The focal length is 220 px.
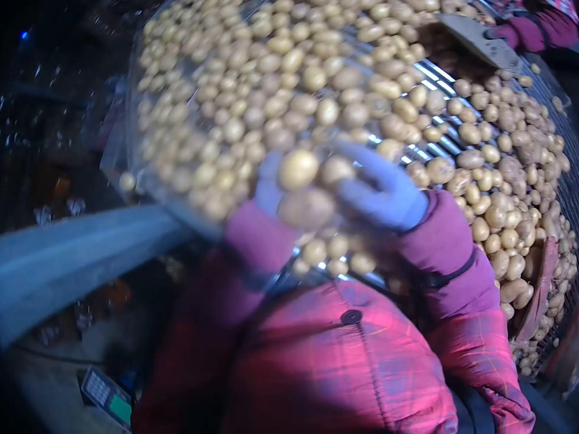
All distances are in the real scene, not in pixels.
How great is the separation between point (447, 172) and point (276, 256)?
0.317m

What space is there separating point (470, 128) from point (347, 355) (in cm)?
44.5

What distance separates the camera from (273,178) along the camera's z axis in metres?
0.277

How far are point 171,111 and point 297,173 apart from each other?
332mm

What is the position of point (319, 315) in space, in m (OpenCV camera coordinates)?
(0.028, 0.097, 0.202)

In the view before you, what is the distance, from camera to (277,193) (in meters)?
0.281

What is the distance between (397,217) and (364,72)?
300 mm

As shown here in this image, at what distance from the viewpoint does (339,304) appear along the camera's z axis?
0.677ft

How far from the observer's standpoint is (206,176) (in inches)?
15.00

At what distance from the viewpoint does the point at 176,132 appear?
38.4 centimetres

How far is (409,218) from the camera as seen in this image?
0.217 meters

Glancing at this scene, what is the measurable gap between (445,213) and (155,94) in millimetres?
566

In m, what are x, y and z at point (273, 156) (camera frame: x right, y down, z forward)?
(-0.021, -0.075, 0.272)

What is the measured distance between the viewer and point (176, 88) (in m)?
0.368

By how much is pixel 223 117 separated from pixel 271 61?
136mm

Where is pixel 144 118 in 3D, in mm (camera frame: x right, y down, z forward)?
(-328, -214, 382)

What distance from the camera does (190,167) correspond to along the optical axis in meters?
0.383

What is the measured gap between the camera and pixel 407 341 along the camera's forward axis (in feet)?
0.521
